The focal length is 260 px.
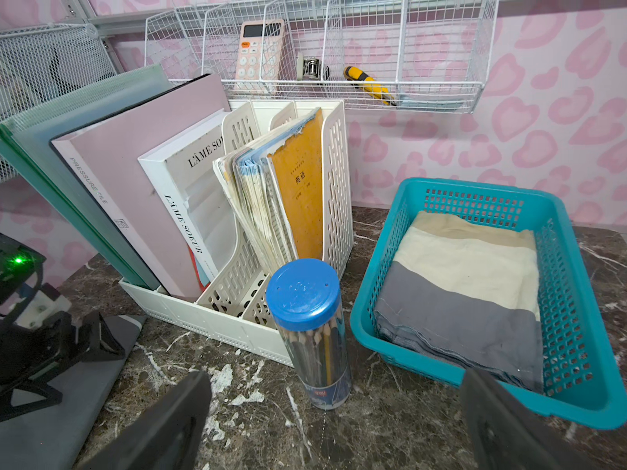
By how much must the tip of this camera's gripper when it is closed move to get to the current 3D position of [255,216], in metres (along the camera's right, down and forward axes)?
(-0.079, -0.073, 0.241)

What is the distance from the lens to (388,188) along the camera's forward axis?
0.643 meters

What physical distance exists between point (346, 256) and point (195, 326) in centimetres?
28.6

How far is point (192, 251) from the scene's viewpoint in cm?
43.2

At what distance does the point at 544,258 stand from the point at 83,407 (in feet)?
2.328

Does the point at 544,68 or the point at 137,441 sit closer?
the point at 137,441

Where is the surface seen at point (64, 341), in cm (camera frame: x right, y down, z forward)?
(-29.7, 11.9, 33.8)

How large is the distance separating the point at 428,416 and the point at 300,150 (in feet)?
1.189

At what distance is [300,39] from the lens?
506 mm

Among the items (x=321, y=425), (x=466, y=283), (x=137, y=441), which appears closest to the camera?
(x=137, y=441)

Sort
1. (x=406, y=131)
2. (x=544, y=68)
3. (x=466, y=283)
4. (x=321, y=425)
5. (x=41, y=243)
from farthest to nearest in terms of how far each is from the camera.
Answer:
(x=41, y=243) > (x=406, y=131) > (x=544, y=68) > (x=466, y=283) > (x=321, y=425)

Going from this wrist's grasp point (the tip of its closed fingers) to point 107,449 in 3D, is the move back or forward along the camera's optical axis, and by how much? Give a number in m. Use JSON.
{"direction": "back", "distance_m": 0.032}

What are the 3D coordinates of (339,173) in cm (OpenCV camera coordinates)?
(4.3, -9.0, 41.1)

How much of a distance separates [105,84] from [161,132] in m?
0.117

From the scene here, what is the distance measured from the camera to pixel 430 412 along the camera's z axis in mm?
326

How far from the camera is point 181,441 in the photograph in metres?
0.083

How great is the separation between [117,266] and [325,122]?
372 millimetres

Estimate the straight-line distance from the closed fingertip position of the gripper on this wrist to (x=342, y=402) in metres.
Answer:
0.297

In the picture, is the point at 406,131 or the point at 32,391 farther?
the point at 406,131

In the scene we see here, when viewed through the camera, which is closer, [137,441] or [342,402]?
[137,441]

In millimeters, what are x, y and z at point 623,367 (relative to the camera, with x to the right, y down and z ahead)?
(412, 164, 318)

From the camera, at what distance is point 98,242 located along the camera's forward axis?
1.299 ft

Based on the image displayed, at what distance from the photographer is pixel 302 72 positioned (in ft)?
1.258

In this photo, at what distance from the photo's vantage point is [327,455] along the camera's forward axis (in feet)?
1.038

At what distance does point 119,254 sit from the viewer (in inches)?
16.32

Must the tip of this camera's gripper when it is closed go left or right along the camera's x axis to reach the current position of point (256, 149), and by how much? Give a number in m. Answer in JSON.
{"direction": "left", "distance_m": 0.074}

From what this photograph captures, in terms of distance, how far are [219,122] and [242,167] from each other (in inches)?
5.78
